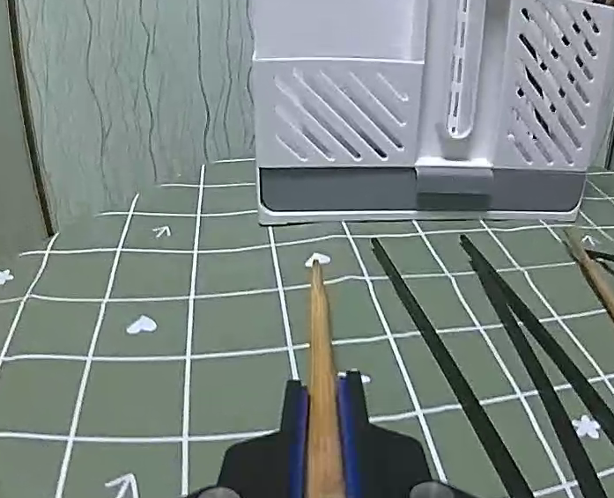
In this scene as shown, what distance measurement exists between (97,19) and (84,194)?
296 millimetres

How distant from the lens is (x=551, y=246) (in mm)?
337

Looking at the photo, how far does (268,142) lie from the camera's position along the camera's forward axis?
332mm

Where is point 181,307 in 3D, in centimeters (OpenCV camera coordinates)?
(-6.7, 3.1, 28.2)

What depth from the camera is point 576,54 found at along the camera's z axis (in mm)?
310

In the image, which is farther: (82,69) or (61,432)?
(82,69)

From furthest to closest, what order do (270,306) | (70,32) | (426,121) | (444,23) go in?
(70,32), (426,121), (444,23), (270,306)

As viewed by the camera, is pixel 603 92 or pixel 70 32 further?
pixel 70 32

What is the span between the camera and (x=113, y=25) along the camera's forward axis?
70.1 cm

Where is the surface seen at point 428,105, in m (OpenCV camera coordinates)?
(0.078, -0.093, 0.333)

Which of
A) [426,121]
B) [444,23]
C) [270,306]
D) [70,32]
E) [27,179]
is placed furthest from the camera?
[27,179]

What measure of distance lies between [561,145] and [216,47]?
1.675ft

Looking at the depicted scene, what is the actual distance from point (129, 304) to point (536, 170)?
279mm

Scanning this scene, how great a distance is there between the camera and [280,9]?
1.026 feet

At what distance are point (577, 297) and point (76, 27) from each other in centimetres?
74.6

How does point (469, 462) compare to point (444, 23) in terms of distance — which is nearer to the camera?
point (469, 462)

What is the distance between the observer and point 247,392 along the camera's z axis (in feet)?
0.75

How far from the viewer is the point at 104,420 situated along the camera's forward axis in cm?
21.1

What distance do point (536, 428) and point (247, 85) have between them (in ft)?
2.05

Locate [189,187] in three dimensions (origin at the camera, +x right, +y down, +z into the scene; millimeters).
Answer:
(-92, -48, 416)

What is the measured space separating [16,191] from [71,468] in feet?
2.46

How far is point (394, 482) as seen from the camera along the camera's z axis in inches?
3.20

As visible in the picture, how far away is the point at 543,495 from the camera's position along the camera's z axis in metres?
0.18
